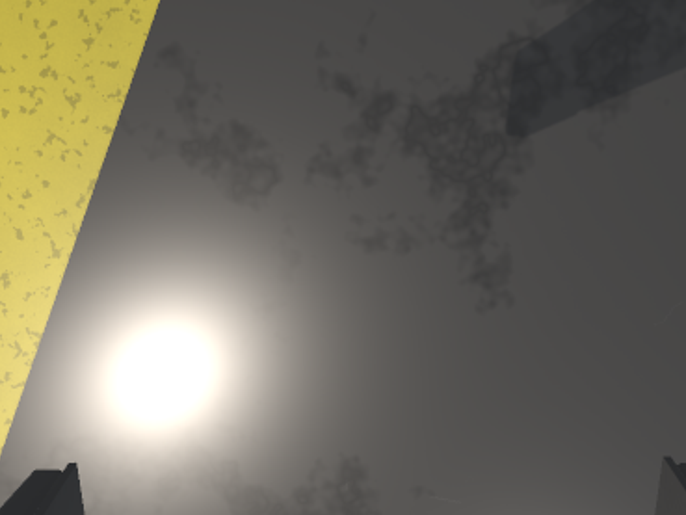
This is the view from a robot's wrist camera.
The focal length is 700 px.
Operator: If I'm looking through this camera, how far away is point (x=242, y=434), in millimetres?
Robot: ~224 millimetres
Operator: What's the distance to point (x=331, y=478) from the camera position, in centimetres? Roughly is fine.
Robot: ~22 centimetres
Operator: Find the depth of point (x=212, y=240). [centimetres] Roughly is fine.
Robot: ~22 centimetres
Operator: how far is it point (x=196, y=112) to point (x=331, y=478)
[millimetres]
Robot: ~120 millimetres
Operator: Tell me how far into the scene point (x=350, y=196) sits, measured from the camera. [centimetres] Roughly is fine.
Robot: ~21 centimetres
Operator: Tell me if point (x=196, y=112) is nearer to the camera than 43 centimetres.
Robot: Yes
